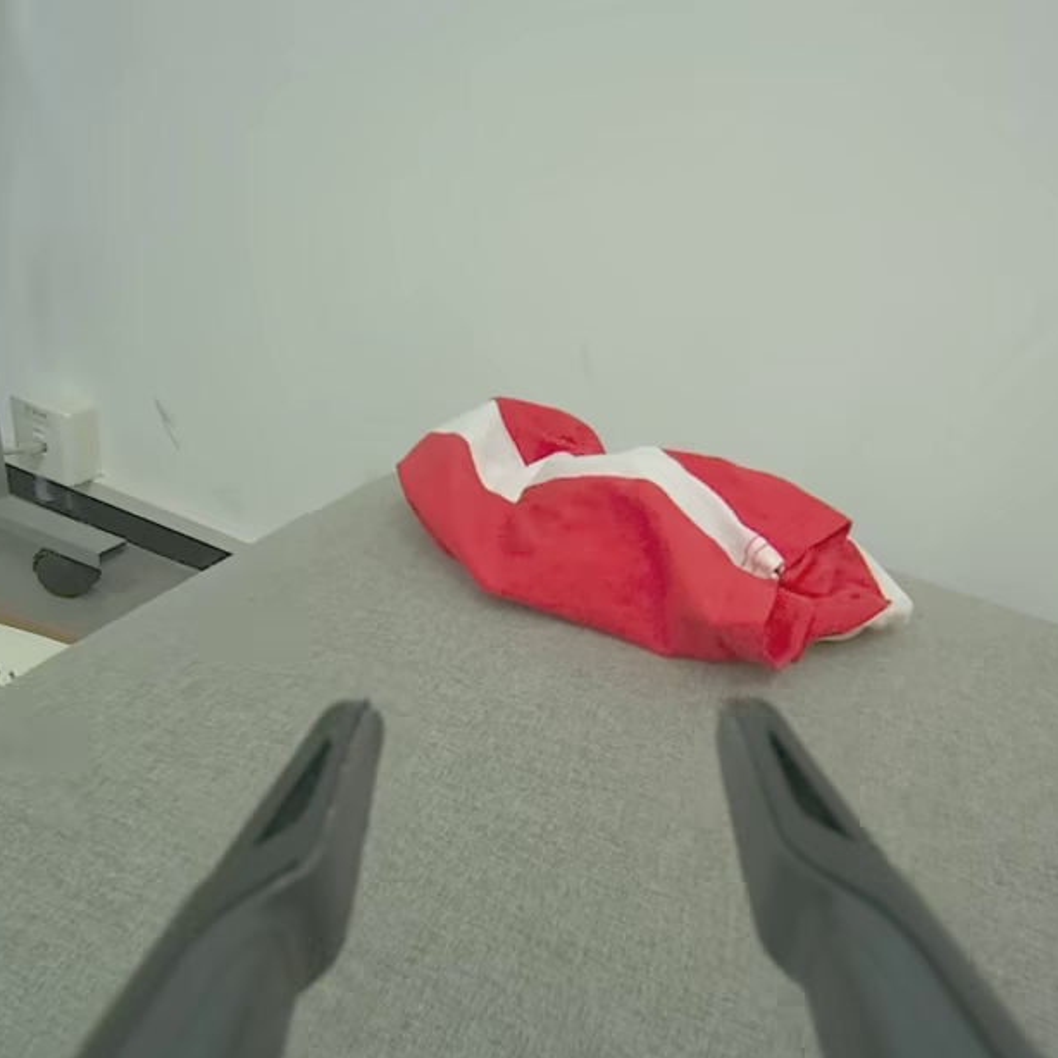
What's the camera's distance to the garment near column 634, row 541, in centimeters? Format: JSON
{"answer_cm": 34.8}

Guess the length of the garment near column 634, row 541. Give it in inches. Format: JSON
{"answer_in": 9.7}

